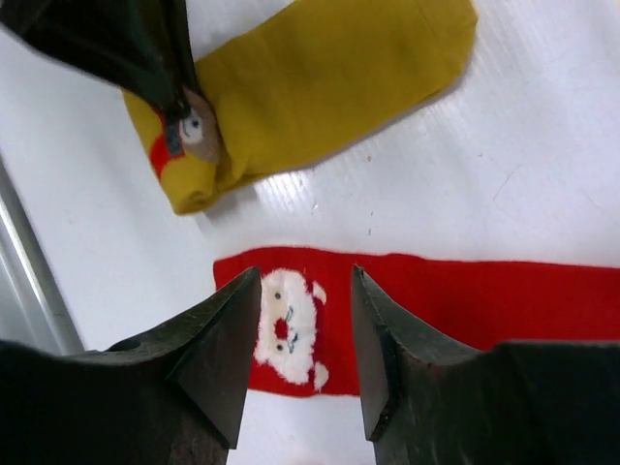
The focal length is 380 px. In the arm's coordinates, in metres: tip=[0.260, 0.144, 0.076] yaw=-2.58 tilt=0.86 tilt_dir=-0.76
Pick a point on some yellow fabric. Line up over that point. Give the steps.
Yellow fabric: pixel (297, 87)
Where the gripper would land: (339, 259)
Error right in the image ≈ -0.023 m
Error up in the image ≈ 0.093 m
Image right, in the arm's axes = (cos(yaw), sin(yaw)) = (cos(-2.58), sin(-2.58)) = (-0.846, -0.533)
Image up, in the arm's axes = (-sin(yaw), cos(yaw)) = (0.533, -0.846)
Move = error right * image right + error up * image up = -0.023 * (-0.846, -0.533) + 0.093 * (0.533, -0.846) = (0.069, -0.066) m
Goal = tip + move = (0.260, 0.144) + (0.069, -0.066) = (0.329, 0.078) m
Distance to move = sqrt(0.069^2 + (-0.066)^2) = 0.095 m
Lined up to begin with (within 0.02 m)? 0.095 >= 0.02, so no
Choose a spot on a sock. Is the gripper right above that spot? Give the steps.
Sock: pixel (485, 304)
Where the gripper would land: (339, 259)
Error right in the image ≈ 0.074 m
Error up in the image ≈ -0.021 m
Image right, in the arm's axes = (cos(yaw), sin(yaw)) = (cos(-2.58), sin(-2.58)) = (-0.846, -0.533)
Image up, in the arm's axes = (-sin(yaw), cos(yaw)) = (0.533, -0.846)
Move = error right * image right + error up * image up = 0.074 * (-0.846, -0.533) + (-0.021) * (0.533, -0.846) = (-0.074, -0.022) m
Goal = tip + move = (0.260, 0.144) + (-0.074, -0.022) = (0.186, 0.122) m
Distance to move = sqrt((-0.074)^2 + (-0.022)^2) = 0.077 m
Lined up (within 0.02 m)? 0.077 >= 0.02, so no
